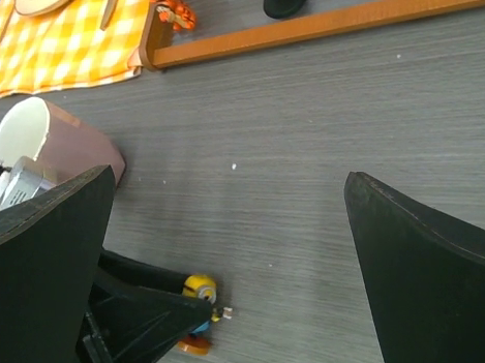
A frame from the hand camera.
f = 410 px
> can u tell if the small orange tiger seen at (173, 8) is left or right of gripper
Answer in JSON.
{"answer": "left"}
